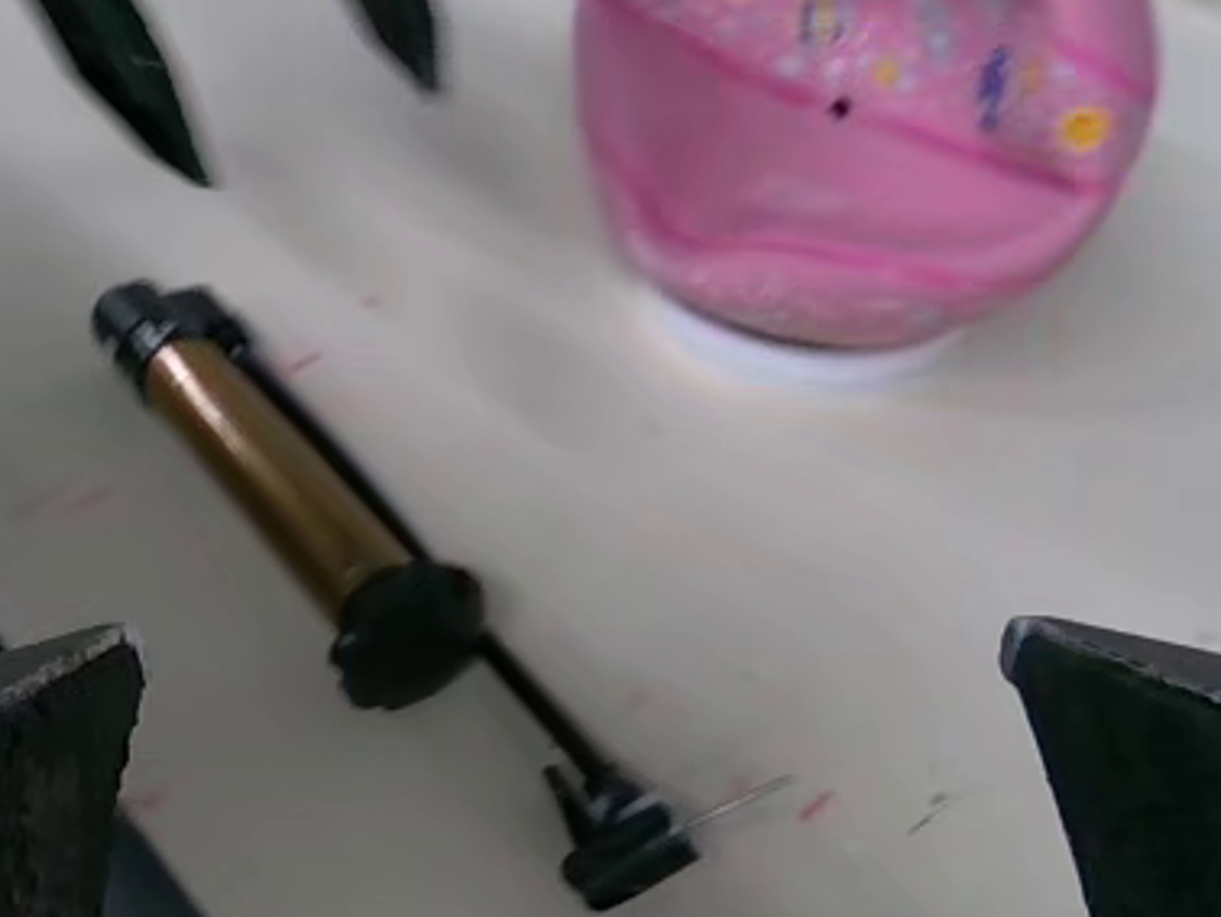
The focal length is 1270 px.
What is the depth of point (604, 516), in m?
0.39
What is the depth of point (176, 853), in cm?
32.4
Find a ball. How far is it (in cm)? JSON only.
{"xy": [869, 59], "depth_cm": 37.8}
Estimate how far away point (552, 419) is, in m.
0.41
